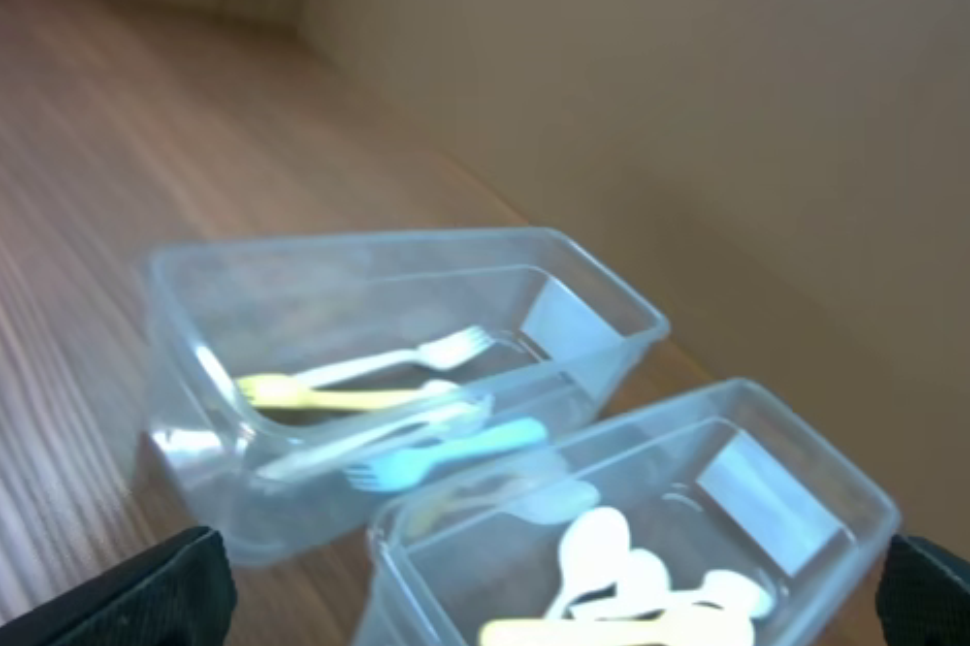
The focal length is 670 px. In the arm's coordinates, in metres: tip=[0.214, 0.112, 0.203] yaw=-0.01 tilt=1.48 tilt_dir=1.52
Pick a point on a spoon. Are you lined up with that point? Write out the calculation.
Spoon: pixel (595, 539)
Spot straight below the gripper: below the picture
Error right in the picture ≈ 0.118 m
Error up in the picture ≈ 0.206 m
Picture right, in the arm's axes = (cos(yaw), sin(yaw)) = (cos(-0.01), sin(-0.01)) = (1.000, -0.010)
Picture up, in the arm's axes = (-sin(yaw), cos(yaw)) = (0.010, 1.000)
Move = error right × picture right + error up × picture up = 0.118 × (1.000, -0.010) + 0.206 × (0.010, 1.000) = (0.120, 0.205) m
New position = tip + move = (0.214, 0.112) + (0.120, 0.205) = (0.334, 0.317) m
Length of the move = √(0.120² + 0.205²) = 0.238 m
Lined up (within 0.02 m)? 0.238 ≥ 0.02, so no
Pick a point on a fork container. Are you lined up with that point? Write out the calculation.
Fork container: pixel (294, 304)
Spot straight below the gripper: below the picture
Error right in the picture ≈ -0.091 m
Error up in the picture ≈ 0.276 m
Picture right, in the arm's axes = (cos(yaw), sin(yaw)) = (cos(-0.01), sin(-0.01)) = (1.000, -0.010)
Picture up, in the arm's axes = (-sin(yaw), cos(yaw)) = (0.010, 1.000)
Move = error right × picture right + error up × picture up = -0.091 × (1.000, -0.010) + 0.276 × (0.010, 1.000) = (-0.088, 0.277) m
New position = tip + move = (0.214, 0.112) + (-0.088, 0.277) = (0.126, 0.389) m
Length of the move = √((-0.088)² + 0.277²) = 0.291 m
Lined up (within 0.02 m)? 0.291 ≥ 0.02, so no
